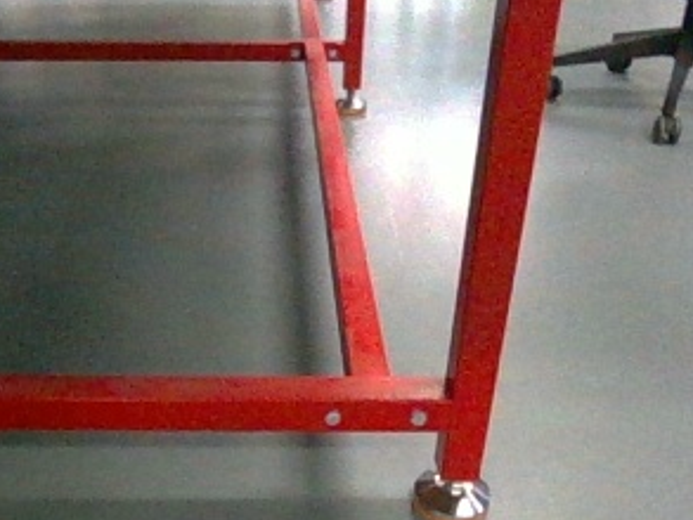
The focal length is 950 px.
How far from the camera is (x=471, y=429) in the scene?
881mm

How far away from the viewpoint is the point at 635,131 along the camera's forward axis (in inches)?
81.60

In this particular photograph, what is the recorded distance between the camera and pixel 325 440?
1.038m

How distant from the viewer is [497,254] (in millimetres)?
797

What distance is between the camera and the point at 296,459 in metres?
1.005

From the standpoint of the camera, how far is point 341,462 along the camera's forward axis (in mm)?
1005

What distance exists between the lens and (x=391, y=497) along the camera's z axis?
957 millimetres
